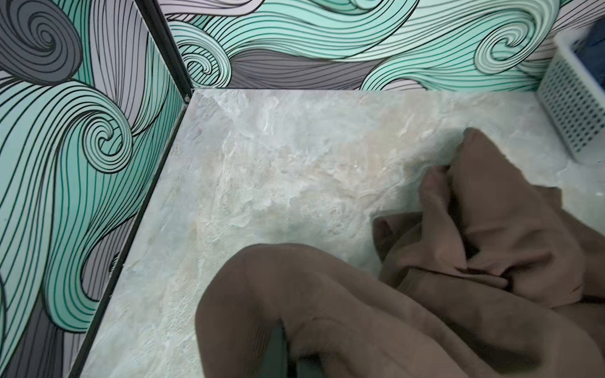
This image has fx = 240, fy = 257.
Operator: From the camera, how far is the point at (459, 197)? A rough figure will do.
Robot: Approximately 0.37 meters.
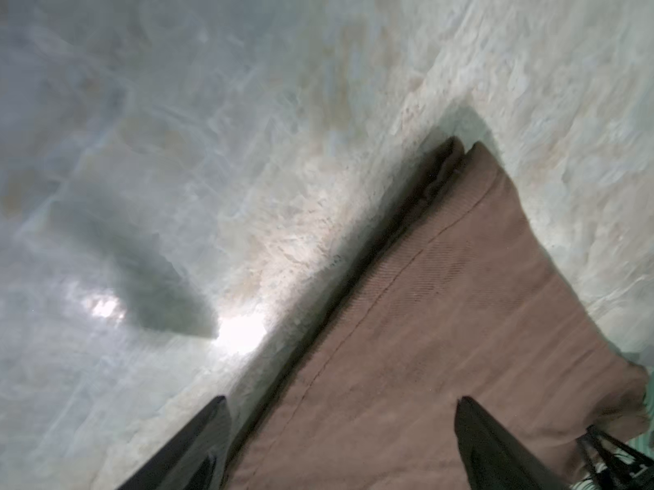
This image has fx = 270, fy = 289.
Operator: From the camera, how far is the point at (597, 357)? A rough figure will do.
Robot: Approximately 0.31 meters.
